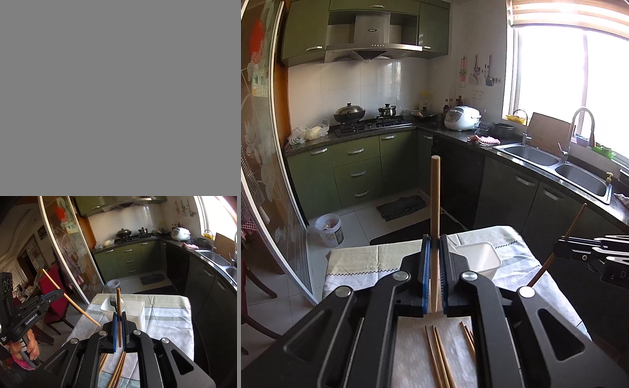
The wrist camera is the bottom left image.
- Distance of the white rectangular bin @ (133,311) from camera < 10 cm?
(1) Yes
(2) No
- 2
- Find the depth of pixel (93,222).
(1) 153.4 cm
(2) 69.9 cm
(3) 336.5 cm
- 1
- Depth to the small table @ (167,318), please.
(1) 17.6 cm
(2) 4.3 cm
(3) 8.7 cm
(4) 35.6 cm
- 4
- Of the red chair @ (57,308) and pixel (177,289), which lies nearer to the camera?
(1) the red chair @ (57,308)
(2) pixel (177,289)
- 1
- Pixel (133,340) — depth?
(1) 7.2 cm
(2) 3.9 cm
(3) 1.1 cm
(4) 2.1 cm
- 1
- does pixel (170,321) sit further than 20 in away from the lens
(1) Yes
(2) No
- 2
